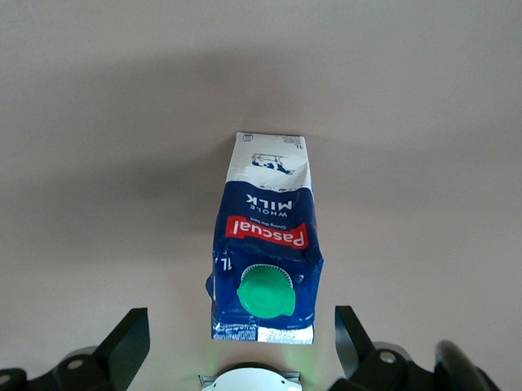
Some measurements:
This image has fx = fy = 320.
Operator: Whether the green cap is to the gripper's right. (Y/N)
Robot: Y
Operator: How far to go forward till I'm level with the green cap, in meters? Round it.
Robot: 0.02 metres
